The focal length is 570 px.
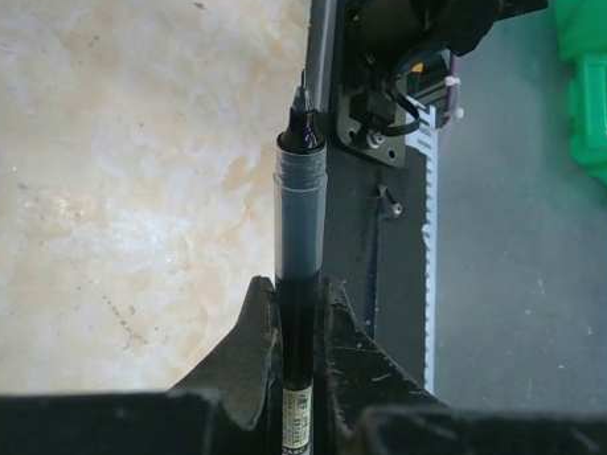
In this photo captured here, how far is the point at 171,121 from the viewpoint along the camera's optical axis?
12.56 inches

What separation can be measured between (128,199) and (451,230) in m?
0.270

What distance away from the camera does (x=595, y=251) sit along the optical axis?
627 millimetres

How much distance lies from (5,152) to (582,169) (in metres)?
0.599

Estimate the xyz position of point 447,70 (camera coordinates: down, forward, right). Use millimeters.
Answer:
(-138, 499, 126)

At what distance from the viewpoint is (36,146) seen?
269 millimetres

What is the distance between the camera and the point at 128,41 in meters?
0.311

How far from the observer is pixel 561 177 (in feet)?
1.999

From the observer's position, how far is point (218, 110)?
342 mm

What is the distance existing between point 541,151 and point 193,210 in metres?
0.421

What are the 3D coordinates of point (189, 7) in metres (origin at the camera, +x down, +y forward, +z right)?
(-0.133, 0.342, -0.069)

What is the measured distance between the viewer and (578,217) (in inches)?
24.35

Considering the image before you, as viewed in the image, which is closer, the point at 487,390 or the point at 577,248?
the point at 487,390

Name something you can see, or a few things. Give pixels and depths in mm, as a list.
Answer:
- very thin dark pen [300,220]: 108 mm

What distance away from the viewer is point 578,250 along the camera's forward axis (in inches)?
23.69

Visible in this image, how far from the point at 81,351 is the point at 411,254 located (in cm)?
24.5

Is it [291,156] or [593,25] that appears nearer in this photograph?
[291,156]
